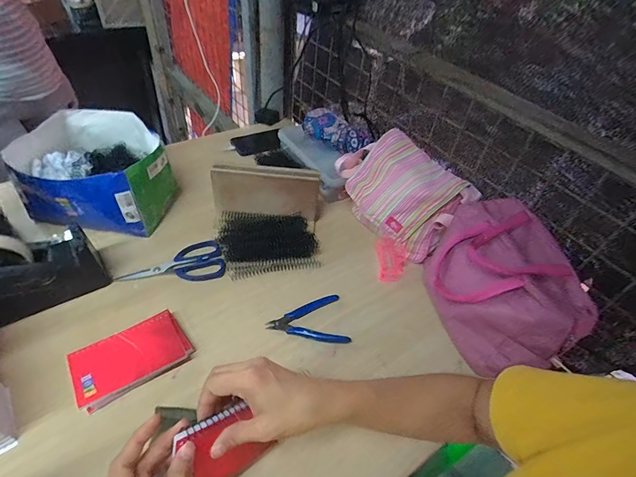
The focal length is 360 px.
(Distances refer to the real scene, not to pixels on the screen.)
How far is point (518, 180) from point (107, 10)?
220.1 cm

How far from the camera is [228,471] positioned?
42.4cm

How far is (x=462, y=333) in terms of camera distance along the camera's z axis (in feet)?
1.80

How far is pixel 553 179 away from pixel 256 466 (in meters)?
0.61

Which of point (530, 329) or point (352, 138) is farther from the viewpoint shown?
point (352, 138)

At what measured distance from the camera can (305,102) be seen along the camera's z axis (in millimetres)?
1044

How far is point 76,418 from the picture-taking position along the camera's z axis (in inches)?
17.69

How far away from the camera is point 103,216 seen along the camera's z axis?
24.28 inches

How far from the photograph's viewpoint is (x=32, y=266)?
513 millimetres

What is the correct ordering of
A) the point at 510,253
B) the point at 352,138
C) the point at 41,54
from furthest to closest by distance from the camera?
the point at 41,54, the point at 352,138, the point at 510,253

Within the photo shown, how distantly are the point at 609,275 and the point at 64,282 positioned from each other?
2.742 ft

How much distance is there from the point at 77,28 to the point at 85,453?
7.446 ft

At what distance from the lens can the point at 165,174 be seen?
2.274ft

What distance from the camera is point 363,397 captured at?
1.142ft

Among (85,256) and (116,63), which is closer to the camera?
(85,256)

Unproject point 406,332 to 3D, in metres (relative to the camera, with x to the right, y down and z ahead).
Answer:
(0.144, 0.153, 0.581)

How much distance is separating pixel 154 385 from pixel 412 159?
577 millimetres

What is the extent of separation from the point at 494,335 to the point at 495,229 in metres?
0.16

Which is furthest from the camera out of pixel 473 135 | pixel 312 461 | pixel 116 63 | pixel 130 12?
pixel 116 63

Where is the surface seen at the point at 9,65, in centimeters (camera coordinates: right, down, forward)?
(-88.3, -49.6, 102.2)

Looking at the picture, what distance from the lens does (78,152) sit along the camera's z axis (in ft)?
2.30

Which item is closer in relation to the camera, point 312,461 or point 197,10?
point 312,461

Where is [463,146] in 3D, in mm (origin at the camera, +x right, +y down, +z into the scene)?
(273, -173, 668)
